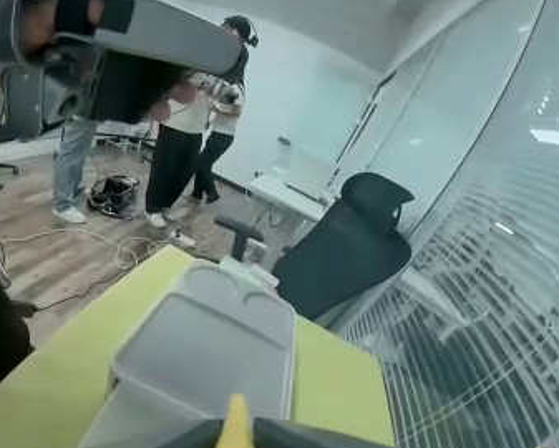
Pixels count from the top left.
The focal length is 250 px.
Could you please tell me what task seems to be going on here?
A gripper seems to be held over a table with a grey tray-like container on it, perhaps to handle something there.

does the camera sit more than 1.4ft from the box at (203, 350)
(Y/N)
N.

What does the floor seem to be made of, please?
The floor seems to be made of wood or wood-look planks.

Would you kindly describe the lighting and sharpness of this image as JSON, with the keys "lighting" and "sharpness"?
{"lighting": "bright indoor lighting", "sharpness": "somewhat soft"}

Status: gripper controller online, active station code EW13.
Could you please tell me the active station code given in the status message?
The active station code is EW13.

